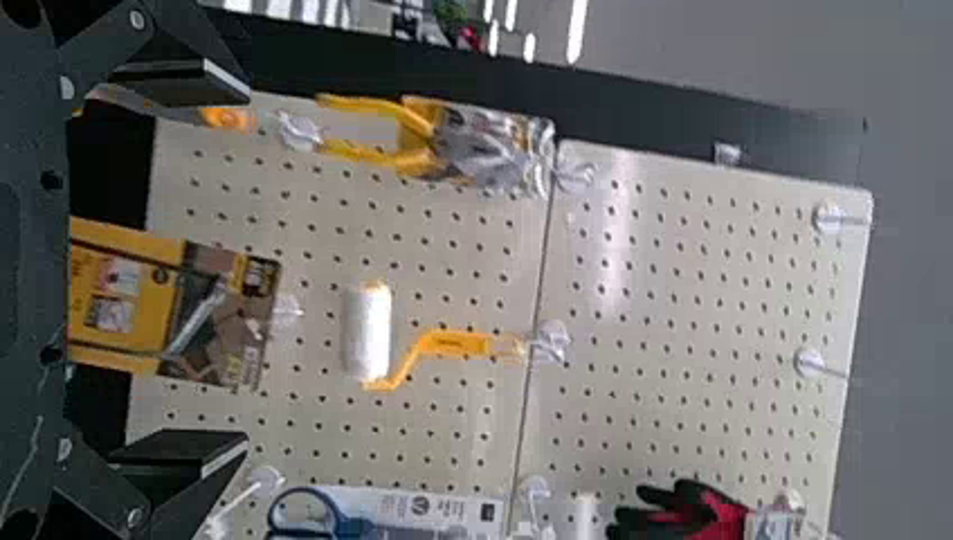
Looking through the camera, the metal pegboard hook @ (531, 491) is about 534 mm away.
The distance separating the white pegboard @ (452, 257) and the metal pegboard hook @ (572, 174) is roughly 154 mm.
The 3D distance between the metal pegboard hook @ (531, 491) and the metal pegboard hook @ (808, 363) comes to 359 mm.
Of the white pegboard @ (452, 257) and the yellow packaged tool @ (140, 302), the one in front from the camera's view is the yellow packaged tool.
